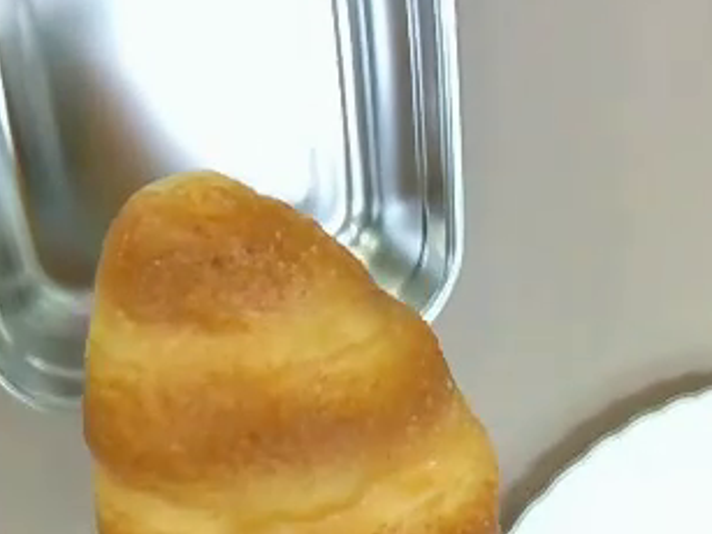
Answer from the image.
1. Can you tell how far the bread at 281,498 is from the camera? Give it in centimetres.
That's 9.4 cm.
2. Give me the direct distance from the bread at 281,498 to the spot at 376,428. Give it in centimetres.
Just about 1.4 cm.
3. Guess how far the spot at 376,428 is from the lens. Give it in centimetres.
Maybe 9.6 cm.
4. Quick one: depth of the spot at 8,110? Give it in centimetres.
22.3 cm from the camera.
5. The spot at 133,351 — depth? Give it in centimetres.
Somewhere near 9.4 cm.
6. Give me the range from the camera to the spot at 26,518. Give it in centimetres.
Depth: 26.9 cm.
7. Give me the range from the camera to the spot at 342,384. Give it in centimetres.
Roughly 9.4 cm.
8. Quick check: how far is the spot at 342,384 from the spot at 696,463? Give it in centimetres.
I'd say 30.5 cm.
